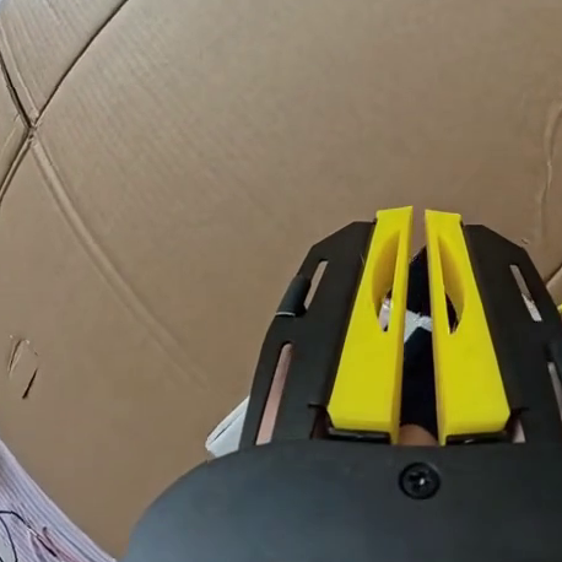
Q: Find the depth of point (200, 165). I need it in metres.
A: 0.321 m or so.
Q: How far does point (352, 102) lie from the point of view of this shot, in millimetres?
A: 272 mm from the camera.
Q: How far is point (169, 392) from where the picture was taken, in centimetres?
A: Point (169, 392) sits about 38.4 cm away.
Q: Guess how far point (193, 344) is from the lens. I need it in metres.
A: It's roughly 0.361 m from the lens.
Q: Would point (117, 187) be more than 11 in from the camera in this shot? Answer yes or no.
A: yes
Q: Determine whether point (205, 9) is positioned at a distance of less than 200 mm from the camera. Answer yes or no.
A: no
